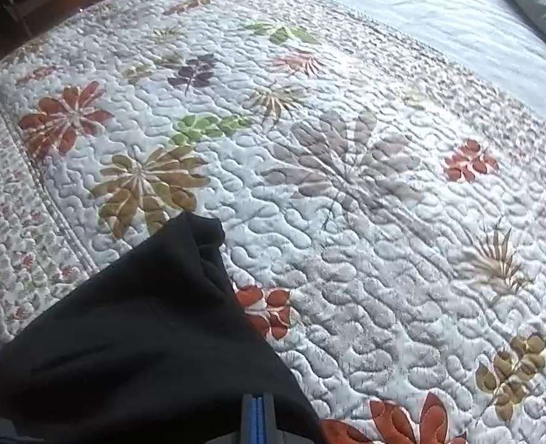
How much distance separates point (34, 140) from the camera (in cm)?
49.5

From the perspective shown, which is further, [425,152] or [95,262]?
[425,152]

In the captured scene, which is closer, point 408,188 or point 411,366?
point 411,366

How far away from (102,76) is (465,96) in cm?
56.6

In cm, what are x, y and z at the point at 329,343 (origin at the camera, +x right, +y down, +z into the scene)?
(4.8, 10.1, 31.0)

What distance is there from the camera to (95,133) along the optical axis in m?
0.482

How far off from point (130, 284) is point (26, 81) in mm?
555

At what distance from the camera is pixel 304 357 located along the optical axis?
30.4cm

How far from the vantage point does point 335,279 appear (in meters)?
0.344

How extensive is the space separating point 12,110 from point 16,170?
0.580 feet

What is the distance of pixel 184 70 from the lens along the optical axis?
54.9 centimetres

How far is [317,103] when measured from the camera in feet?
1.614

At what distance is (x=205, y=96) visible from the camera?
516 mm

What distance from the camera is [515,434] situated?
0.247 m

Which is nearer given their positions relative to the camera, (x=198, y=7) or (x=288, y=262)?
(x=288, y=262)

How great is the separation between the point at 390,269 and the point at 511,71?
1.793ft

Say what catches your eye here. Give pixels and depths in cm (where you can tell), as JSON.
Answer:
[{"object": "floral quilt", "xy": [381, 193], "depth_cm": 40.0}, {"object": "pants", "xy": [142, 343]}]

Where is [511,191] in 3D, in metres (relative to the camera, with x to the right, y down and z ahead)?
(0.289, -0.051, 0.407)
